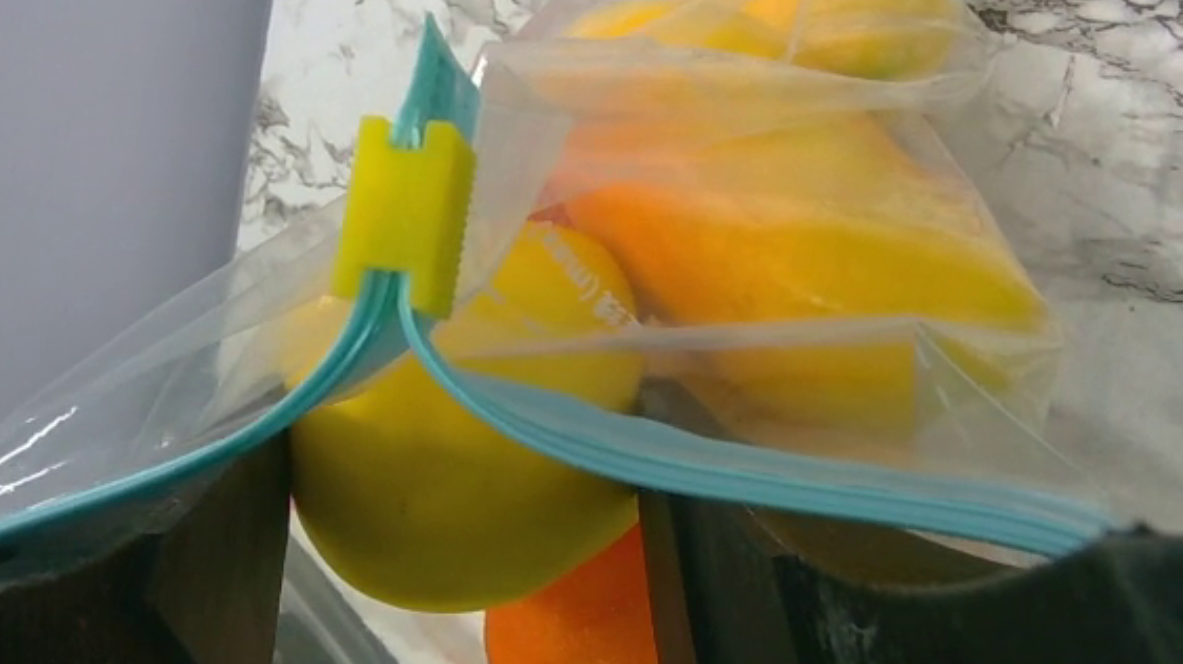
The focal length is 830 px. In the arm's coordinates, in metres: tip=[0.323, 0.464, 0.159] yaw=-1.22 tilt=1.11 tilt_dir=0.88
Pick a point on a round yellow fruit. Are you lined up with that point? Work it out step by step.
Round yellow fruit: at (423, 507)
Going straight down, the gripper lands at: (838, 359)
Offset right in the picture ≈ 0.017 m (measured parallel to the ground, though from here the point appears left of the landing spot)
Offset up in the picture ≈ -0.013 m
Picture right, in the arm's axes = (cos(yaw), sin(yaw)) = (cos(-1.22), sin(-1.22)) = (0.344, -0.939)
Picture up, in the arm's axes = (-sin(yaw), cos(yaw)) = (0.939, 0.344)
Move = offset right × picture right + offset up × picture up = 0.017 × (0.344, -0.939) + (-0.013) × (0.939, 0.344) = (-0.006, -0.020) m
Target = tip + move = (0.323, 0.464) + (-0.006, -0.020) = (0.317, 0.444) m
Distance to move = √((-0.006)² + (-0.020)²) = 0.021 m
Lined up (within 0.02 m)? 0.021 ≥ 0.02, so no
